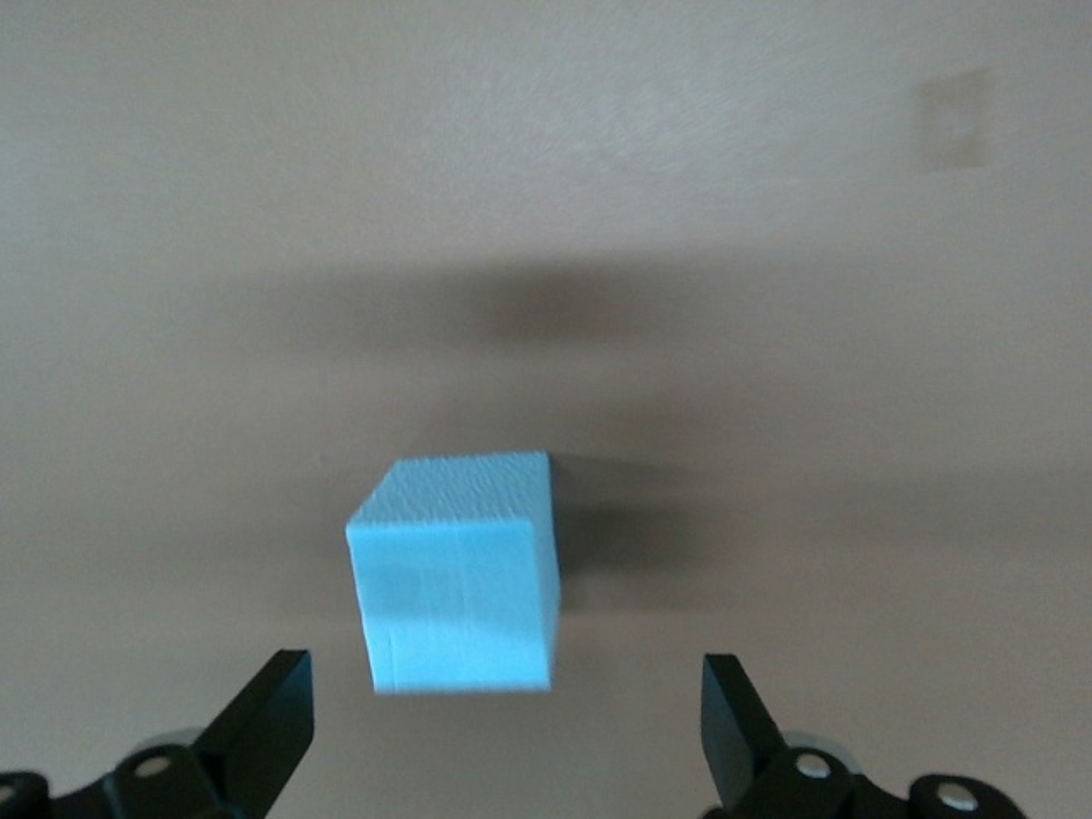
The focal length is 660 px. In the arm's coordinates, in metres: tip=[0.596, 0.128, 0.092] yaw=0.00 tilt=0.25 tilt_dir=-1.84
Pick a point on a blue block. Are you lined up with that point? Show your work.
Blue block: at (458, 572)
Spot straight below the gripper: (528, 563)
Error right in the picture ≈ -0.022 m
Error up in the picture ≈ -0.003 m
Picture right, in the arm's axes = (cos(yaw), sin(yaw)) = (cos(0.00), sin(0.00)) = (1.000, 0.000)
Picture up, in the arm's axes = (-sin(yaw), cos(yaw)) = (0.000, 1.000)
Move = error right * picture right + error up * picture up = -0.022 * (1.000, 0.000) + (-0.003) * (0.000, 1.000) = (-0.022, -0.003) m
Target = tip + move = (0.596, 0.128) + (-0.022, -0.003) = (0.574, 0.125) m
Distance to move = sqrt((-0.022)^2 + (-0.003)^2) = 0.022 m
Lined up (within 0.02 m)? 0.022 >= 0.02, so no
